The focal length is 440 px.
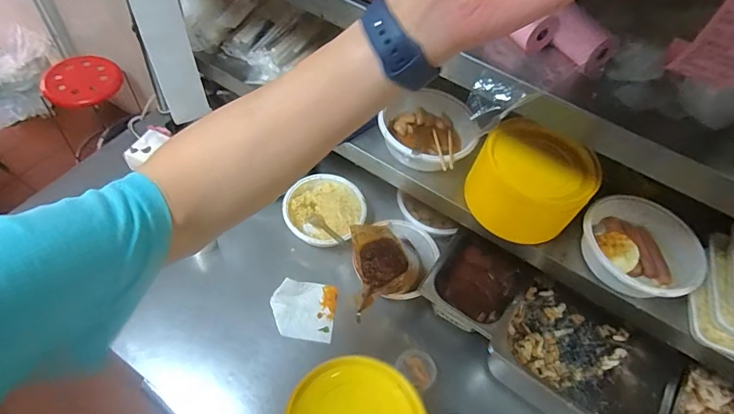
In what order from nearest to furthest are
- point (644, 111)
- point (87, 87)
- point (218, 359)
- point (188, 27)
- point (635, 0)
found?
point (644, 111)
point (635, 0)
point (218, 359)
point (188, 27)
point (87, 87)

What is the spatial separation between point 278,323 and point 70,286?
0.580 metres

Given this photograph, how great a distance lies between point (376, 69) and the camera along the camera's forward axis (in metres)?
0.280

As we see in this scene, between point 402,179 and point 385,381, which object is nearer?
point 385,381

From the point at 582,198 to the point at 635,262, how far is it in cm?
14.8

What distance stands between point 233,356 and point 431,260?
1.400 ft

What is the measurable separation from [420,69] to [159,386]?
0.738m

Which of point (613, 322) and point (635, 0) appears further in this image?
point (613, 322)

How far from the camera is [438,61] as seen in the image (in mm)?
279

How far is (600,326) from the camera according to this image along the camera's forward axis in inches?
35.26

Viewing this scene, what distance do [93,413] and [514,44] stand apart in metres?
1.682

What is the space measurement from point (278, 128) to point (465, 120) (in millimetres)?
581

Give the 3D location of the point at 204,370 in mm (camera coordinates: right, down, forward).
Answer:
(-289, 289, 762)

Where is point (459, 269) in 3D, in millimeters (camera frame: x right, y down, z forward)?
(183, 126, 887)

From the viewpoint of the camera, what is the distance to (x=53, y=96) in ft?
5.612

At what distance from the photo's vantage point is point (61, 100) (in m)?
1.728

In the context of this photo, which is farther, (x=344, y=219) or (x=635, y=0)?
(x=344, y=219)

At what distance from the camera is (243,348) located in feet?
2.578

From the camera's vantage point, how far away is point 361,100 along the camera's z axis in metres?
0.293

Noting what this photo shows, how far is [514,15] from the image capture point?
0.847 feet

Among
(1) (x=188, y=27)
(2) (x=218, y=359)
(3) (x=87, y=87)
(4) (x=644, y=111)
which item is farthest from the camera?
(3) (x=87, y=87)

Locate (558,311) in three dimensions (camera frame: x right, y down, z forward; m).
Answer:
(0.385, 0.212, 0.907)

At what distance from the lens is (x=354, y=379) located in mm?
545
